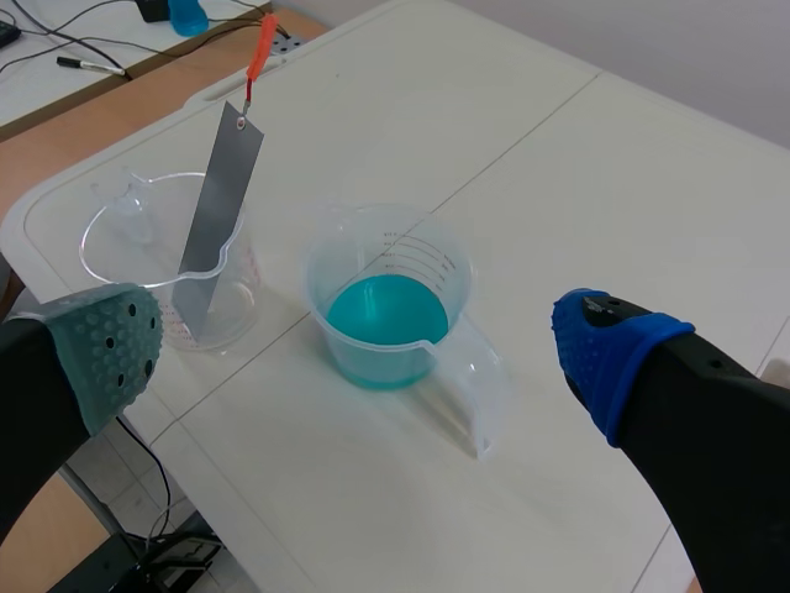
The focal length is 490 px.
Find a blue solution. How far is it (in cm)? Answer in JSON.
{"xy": [383, 309], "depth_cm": 32.6}
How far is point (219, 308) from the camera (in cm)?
33.5
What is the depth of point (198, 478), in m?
0.288
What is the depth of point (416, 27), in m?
0.558
